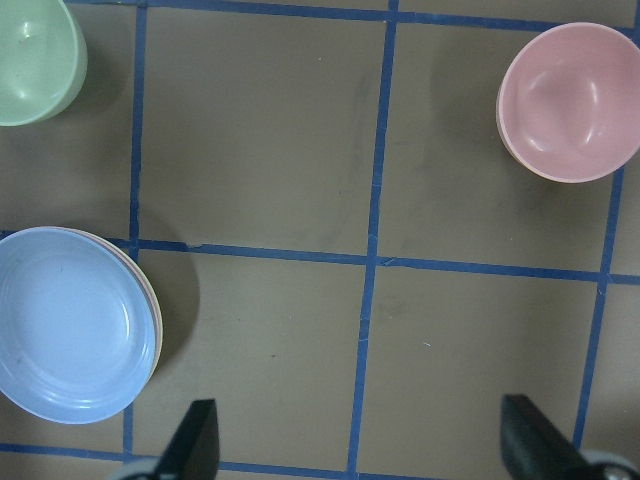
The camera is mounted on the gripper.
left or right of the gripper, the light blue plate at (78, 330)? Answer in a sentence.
The lateral correction needed for the light blue plate at (78, 330) is to the left.
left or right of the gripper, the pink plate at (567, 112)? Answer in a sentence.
The lateral correction needed for the pink plate at (567, 112) is to the right.
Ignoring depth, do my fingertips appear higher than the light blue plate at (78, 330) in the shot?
No.
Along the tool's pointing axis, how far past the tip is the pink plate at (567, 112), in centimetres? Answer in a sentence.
Measured along the approach axis, the fingertips are short of the pink plate at (567, 112) by 29.9 centimetres.
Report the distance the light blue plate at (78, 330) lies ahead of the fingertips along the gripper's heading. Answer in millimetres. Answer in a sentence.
Ignoring sideways offset, the light blue plate at (78, 330) is ahead of the fingertips along the gripper's pointing direction by 323 millimetres.
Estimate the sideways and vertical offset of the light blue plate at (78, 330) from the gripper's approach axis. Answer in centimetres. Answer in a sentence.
Aligning the claw with the light blue plate at (78, 330) in the tool frame takes 27.0 centimetres to the left and 6.7 centimetres down.
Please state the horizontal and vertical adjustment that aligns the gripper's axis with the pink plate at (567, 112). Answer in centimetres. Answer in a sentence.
To center the pink plate at (567, 112) on the tool axis, the gripper moves 22.4 centimetres to the right and 15.4 centimetres up.
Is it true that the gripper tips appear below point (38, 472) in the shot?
No.
